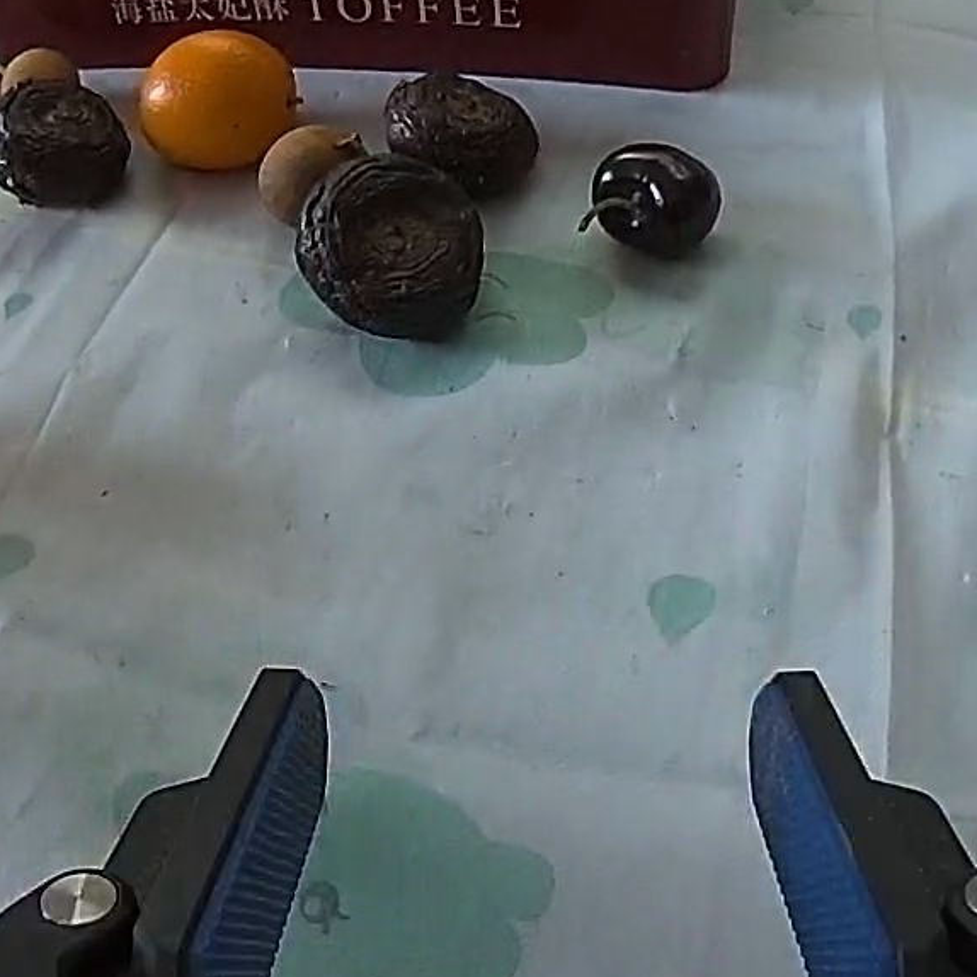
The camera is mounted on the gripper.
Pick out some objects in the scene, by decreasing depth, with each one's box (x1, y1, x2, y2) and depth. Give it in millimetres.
orange fruit: [138, 29, 300, 172], 234 mm
dried black mushroom: [385, 70, 540, 197], 228 mm
small brown longan: [257, 124, 364, 225], 224 mm
dried black mushroom: [580, 143, 722, 259], 216 mm
dried black mushroom: [296, 155, 483, 340], 205 mm

